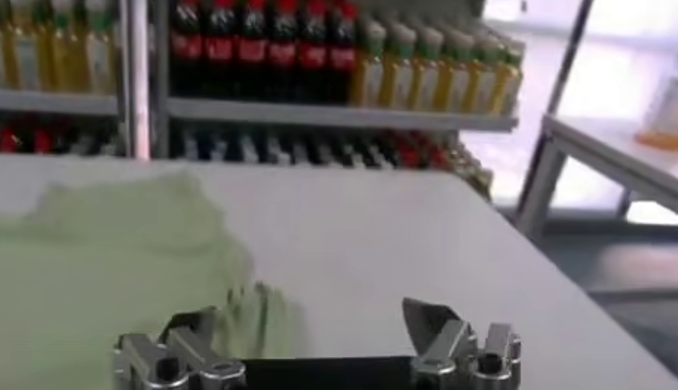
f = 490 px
From point (68,165), how far is the shirt seen at (14,286)? Report lengths in centimetres. No need to be exact.
Answer: Point (68,165) and the shirt seen at (14,286) sit about 23 cm from each other.
Which has more distance from the camera: point (497,187) or the shirt seen at (14,286)?
Answer: From the camera's viewpoint, the farther of the shirt seen at (14,286) and point (497,187) is point (497,187).
Checking: how far is point (638,100) from my camera right now? Report lengths in centimetres. No need to be exact.
Answer: The distance between the lens and point (638,100) is 214 cm.
